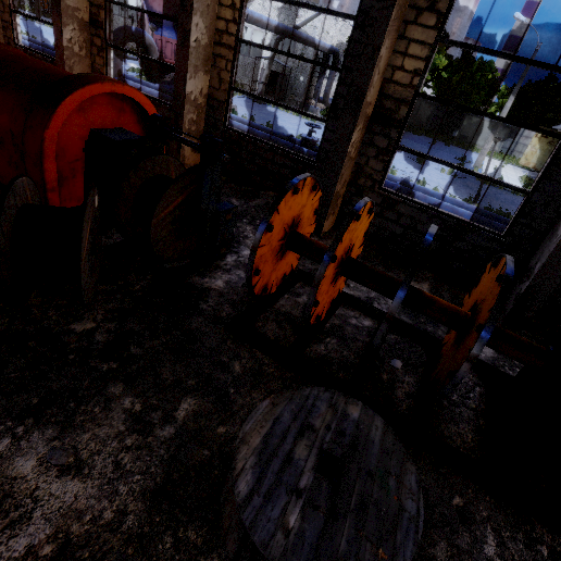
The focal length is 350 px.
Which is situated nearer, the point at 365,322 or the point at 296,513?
the point at 296,513

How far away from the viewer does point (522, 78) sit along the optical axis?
23517 mm

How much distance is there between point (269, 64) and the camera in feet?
84.3

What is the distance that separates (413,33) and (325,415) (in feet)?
23.1

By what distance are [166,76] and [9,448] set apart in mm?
24348

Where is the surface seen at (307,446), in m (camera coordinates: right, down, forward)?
(0.24, 1.39, 3.02)

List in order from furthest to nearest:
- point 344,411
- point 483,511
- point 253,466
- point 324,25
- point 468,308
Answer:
point 324,25 → point 468,308 → point 483,511 → point 344,411 → point 253,466

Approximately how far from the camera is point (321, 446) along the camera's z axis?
3044 mm

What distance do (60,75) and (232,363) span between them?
579cm

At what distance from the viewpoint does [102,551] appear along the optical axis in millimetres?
2803

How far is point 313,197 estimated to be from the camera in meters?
5.28

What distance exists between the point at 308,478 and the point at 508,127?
48.3 meters

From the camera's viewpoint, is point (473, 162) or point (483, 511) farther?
point (473, 162)

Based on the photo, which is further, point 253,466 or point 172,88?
point 172,88

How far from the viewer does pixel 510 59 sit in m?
5.77

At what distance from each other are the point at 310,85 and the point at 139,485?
32116mm

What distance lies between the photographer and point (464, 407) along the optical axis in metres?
4.90

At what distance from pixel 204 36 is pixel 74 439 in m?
8.66

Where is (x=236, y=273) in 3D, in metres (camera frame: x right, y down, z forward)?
(-0.76, -0.14, 6.25)

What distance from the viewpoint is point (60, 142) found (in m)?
5.83

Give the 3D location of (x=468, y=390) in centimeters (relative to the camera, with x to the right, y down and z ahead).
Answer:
(282, 164, 514)

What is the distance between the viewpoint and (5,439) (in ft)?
10.8

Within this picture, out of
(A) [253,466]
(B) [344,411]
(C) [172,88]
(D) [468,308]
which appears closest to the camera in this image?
(A) [253,466]
